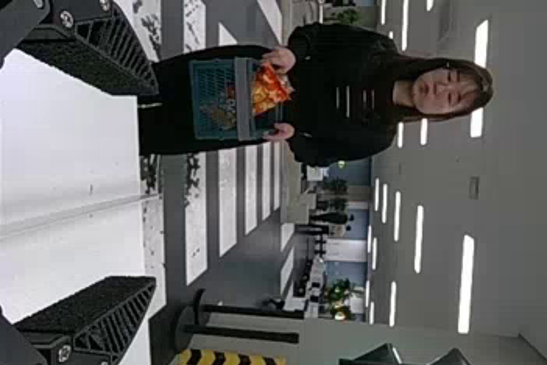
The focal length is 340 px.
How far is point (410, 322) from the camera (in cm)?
661.1
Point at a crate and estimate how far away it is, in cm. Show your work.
Position in the image: (222, 77)
Endpoints: (234, 58), (238, 139)
Span in the image = √((238 − 234)² + (139 − 58)²) = 81 px
True span ≈ 20.4 cm
Distance = focal length × true span / span in the image = 340 × 20.4 / 81 = 85.6 cm
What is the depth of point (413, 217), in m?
6.830
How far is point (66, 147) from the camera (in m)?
0.499
